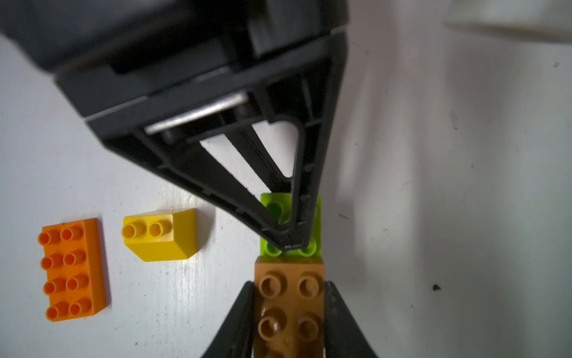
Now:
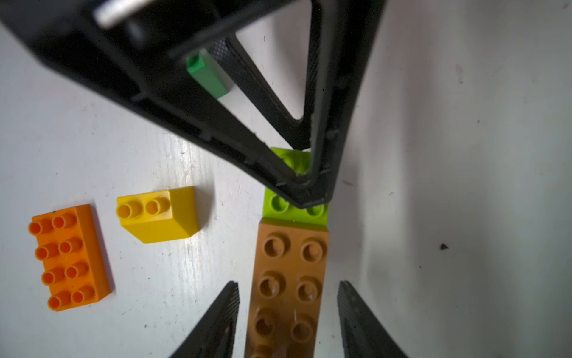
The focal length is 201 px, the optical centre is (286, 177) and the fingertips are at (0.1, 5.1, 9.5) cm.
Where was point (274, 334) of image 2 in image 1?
out of view
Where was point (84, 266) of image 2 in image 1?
[84, 279]
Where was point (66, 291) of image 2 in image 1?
[65, 302]
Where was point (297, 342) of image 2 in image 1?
out of view
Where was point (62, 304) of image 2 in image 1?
[59, 314]
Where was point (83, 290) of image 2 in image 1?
[81, 302]
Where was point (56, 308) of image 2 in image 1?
[53, 319]
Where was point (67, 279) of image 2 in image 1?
[67, 291]
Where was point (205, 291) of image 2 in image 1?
[198, 312]
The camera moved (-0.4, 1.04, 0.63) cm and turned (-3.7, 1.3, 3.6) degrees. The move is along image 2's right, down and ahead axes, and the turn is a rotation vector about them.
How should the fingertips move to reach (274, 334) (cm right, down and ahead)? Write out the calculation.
Same point in image 1: out of view, so can't triangulate
Estimated depth ≈ 8.7 cm
Right of the camera ≈ -0.5 cm
Down from the camera ≈ 6.4 cm
From the fingertips = (right, down, depth) - fingertips = (-0.5, 6.4, 8.7) - (0.1, 5.1, 9.5) = (-0.6, 1.3, -0.8) cm
If I closed now, would that point be between the fingertips? yes
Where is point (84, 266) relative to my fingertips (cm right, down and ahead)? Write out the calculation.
Same point in image 1: (84, 279)
Lens distortion: small, but non-square pixels can throw off triangulation
Estimated depth ≈ 13.7 cm
Right of the camera ≈ -13.8 cm
Down from the camera ≈ 5.7 cm
From the fingertips = (right, down, depth) - fingertips = (-13.8, 5.7, 13.7) - (0.1, 5.1, 9.5) = (-13.9, 0.6, 4.2) cm
If I closed now, would that point be between the fingertips? no
